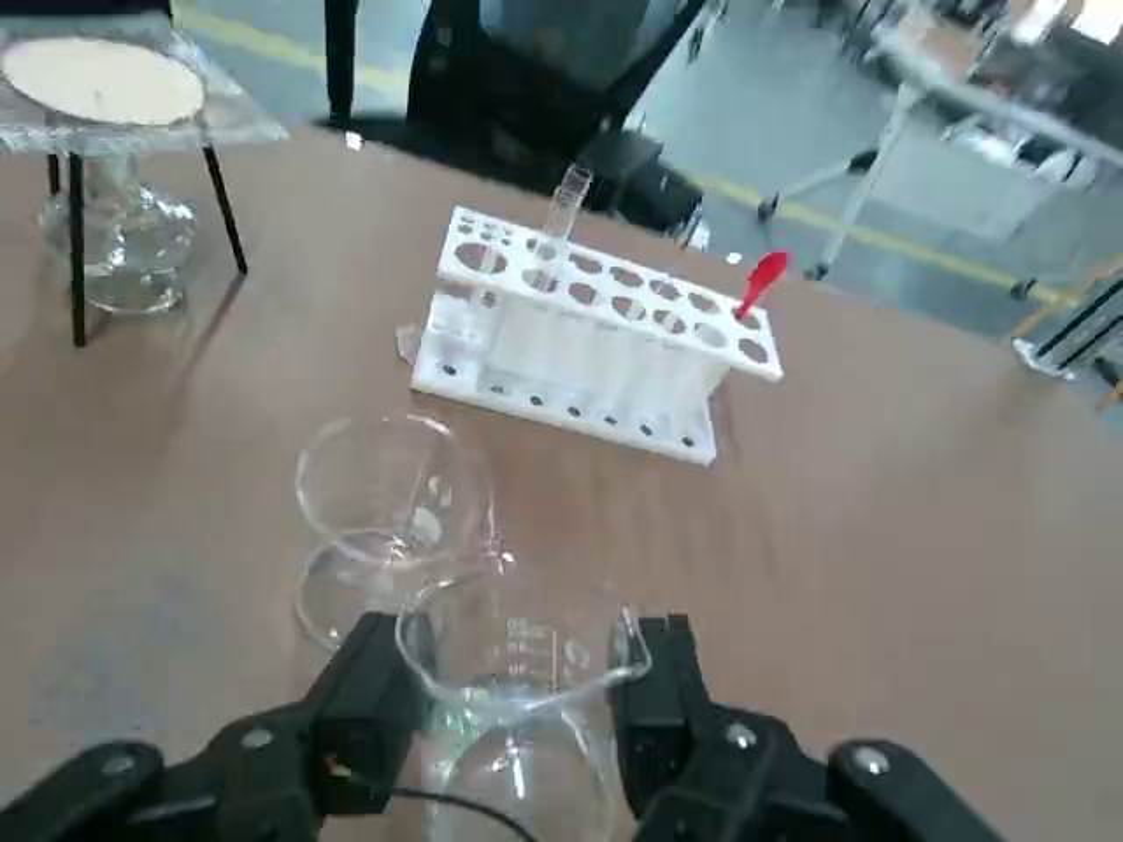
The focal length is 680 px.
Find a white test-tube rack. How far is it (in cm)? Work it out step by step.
Position in the image: (567, 334)
Opposite edges: (580, 430), (626, 261)
Apparent size = √((626 - 580)² + (430 - 261)²) = 175 px
Actual size ≈ 11.7 cm
Distance = focal length · actual size / apparent size = 680 · 11.7 / 175 = 45.5 cm
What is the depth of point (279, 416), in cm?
39.4
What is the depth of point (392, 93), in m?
2.428
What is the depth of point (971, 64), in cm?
210.0
